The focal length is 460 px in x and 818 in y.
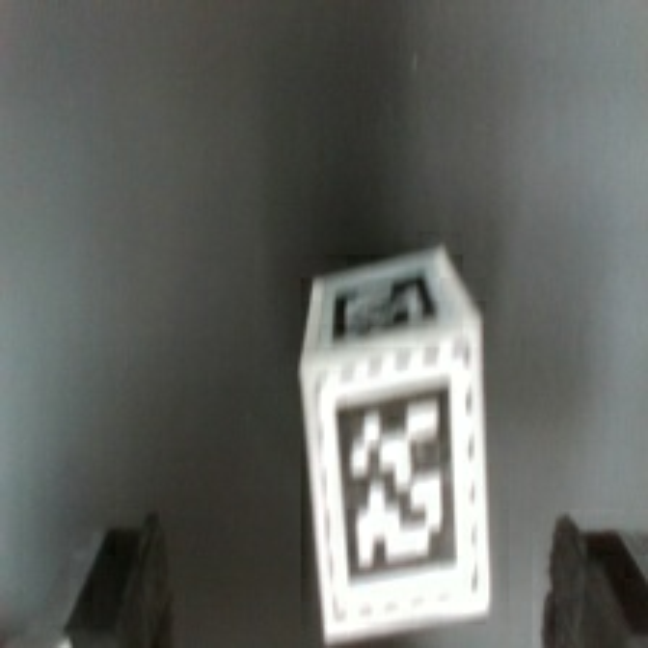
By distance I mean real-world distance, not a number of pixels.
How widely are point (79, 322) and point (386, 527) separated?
3.09 inches

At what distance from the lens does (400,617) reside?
85 mm

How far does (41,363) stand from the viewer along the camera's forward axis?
0.369 ft

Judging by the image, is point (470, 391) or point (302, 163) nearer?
point (470, 391)

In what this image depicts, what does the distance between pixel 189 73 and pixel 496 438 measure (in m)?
0.09

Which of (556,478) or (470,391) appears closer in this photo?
(470,391)

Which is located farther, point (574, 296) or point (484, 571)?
point (574, 296)

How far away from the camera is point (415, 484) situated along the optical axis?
0.08 m

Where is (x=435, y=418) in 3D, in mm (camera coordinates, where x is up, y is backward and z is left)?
(-10, -80, -19)

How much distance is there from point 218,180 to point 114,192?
0.080ft

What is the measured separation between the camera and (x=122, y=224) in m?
0.11

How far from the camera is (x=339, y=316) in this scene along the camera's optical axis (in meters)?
0.09

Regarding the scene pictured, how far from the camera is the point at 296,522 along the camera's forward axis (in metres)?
0.12

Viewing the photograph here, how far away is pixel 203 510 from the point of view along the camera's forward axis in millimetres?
117

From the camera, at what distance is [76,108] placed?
0.10 meters

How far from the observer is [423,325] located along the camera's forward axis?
82mm

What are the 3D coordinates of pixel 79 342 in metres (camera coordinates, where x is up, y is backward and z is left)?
(-0.003, -0.111, 0.060)

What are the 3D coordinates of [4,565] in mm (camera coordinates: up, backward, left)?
(-37, -122, 87)

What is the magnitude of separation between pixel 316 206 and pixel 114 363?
54 millimetres

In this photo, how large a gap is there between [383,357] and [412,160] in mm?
34

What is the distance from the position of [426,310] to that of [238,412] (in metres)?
0.05
